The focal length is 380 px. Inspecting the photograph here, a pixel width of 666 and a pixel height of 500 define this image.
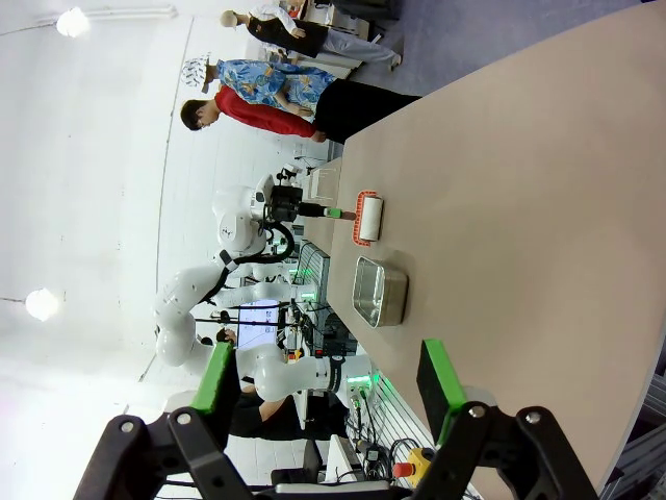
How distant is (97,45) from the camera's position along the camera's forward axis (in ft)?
11.30

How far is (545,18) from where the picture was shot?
132.9 centimetres

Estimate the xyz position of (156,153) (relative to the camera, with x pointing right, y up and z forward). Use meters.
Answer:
(-2.036, 1.153, 3.830)

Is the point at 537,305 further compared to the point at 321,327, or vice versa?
the point at 321,327

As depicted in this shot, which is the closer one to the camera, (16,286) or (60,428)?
(60,428)

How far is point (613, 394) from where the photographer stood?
26.4 cm

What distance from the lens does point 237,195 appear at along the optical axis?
0.93 metres

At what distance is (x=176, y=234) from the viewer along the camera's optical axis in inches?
158.21

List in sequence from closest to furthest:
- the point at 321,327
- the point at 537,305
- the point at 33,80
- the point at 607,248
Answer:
the point at 607,248
the point at 537,305
the point at 321,327
the point at 33,80

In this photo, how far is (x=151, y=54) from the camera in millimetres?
3646

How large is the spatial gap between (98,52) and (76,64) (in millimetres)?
322

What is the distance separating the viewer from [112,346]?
3919mm

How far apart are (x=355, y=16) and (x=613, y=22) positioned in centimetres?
377.7

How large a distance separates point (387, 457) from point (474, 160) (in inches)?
35.39

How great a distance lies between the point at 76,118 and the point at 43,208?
45.58 inches

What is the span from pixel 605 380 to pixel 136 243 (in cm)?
442.9

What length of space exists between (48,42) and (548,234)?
5.63 meters

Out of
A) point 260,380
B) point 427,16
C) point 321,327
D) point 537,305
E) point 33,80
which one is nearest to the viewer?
point 537,305

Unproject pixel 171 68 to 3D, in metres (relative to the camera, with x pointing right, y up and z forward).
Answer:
(-1.930, 2.188, 3.731)

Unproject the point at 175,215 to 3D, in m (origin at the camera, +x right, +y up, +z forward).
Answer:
(-1.822, 0.455, 3.985)

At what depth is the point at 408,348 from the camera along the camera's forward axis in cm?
69.9

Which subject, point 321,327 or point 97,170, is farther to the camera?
point 97,170

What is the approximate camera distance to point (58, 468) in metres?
2.17
